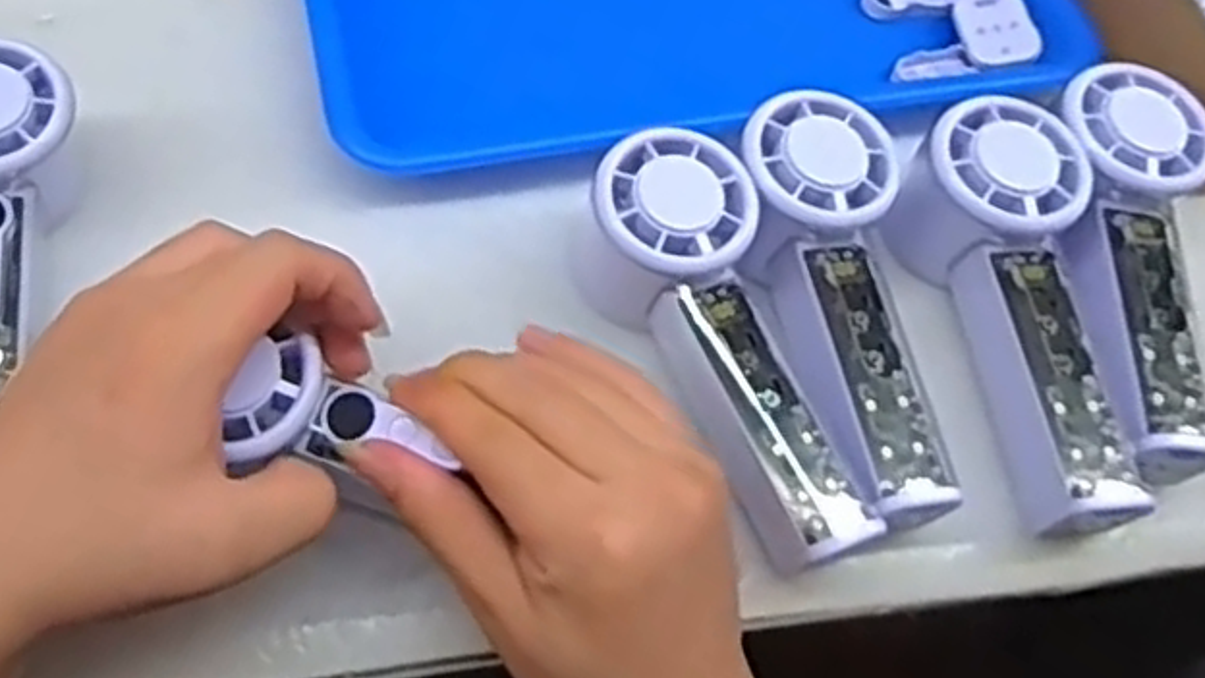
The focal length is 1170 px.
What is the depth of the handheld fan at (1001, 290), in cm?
42.5
